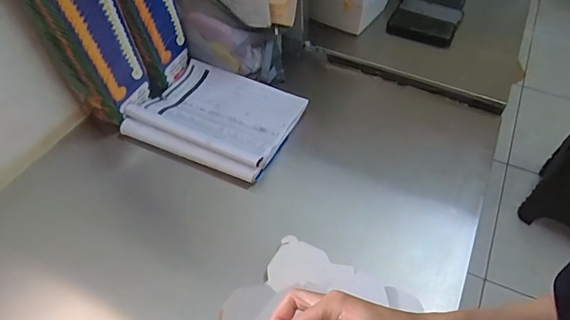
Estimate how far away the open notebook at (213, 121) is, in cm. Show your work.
Edge pixels: (128, 100), (274, 156)
Real size ≈ 32.4 cm
Size in pixels = √((274 − 128)² + (156 − 100)²) = 156 px
Focal length ≈ 410 px
Distance = focal length × real size / size in pixels = 410 × 32.4 / 156 = 85.2 cm
